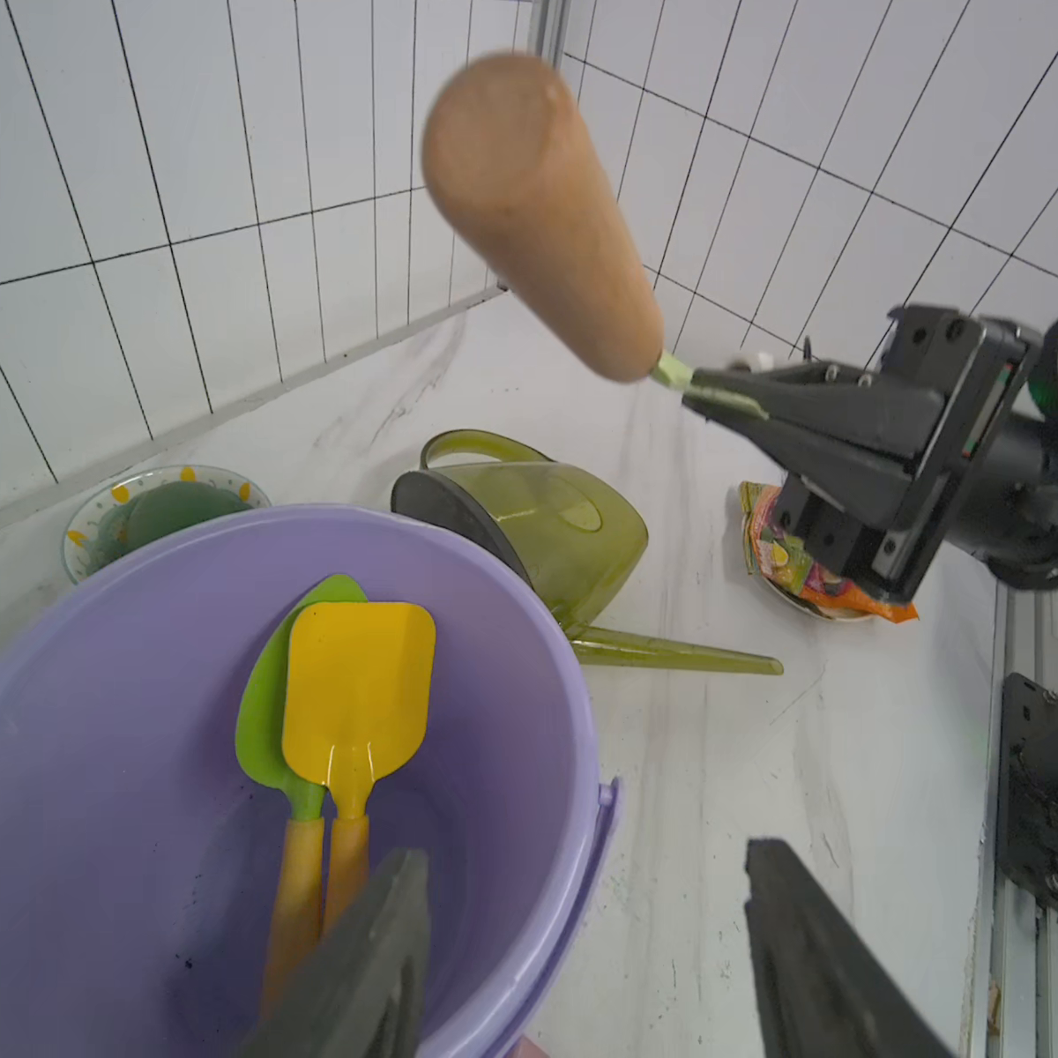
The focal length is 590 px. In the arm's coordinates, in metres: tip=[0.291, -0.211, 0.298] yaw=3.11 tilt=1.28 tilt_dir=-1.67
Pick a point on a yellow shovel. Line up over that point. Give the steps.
Yellow shovel: at (359, 687)
Going straight down, the gripper lands at: (481, 1011)
Gap right in the picture ≈ -0.060 m
Gap up in the picture ≈ 0.107 m
Picture right, in the arm's axes = (cos(yaw), sin(yaw)) = (cos(3.11), sin(3.11)) = (-1.000, 0.032)
Picture up, in the arm's axes = (-sin(yaw), cos(yaw)) = (-0.032, -1.000)
Move = gap right × picture right + gap up × picture up = -0.060 × (-1.000, 0.032) + 0.107 × (-0.032, -1.000) = (0.057, -0.109) m
Target = tip + move = (0.291, -0.211) + (0.057, -0.109) = (0.348, -0.320) m
Length of the move = √(0.057² + (-0.109)²) = 0.123 m
Lined up to begin with (within 0.02 m)? 0.123 ≥ 0.02, so no
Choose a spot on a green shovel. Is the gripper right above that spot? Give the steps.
Green shovel: at (263, 705)
Going straight down, the gripper lands at: (481, 1011)
Gap right in the picture ≈ -0.097 m
Gap up in the picture ≈ 0.098 m
Picture right, in the arm's axes = (cos(yaw), sin(yaw)) = (cos(3.11), sin(3.11)) = (-1.000, 0.032)
Picture up, in the arm's axes = (-sin(yaw), cos(yaw)) = (-0.032, -1.000)
Move = gap right × picture right + gap up × picture up = -0.097 × (-1.000, 0.032) + 0.098 × (-0.032, -1.000) = (0.094, -0.101) m
Target = tip + move = (0.291, -0.211) + (0.094, -0.101) = (0.385, -0.312) m
Length of the move = √(0.094² + (-0.101)²) = 0.138 m
Lined up (within 0.02 m)? 0.138 ≥ 0.02, so no
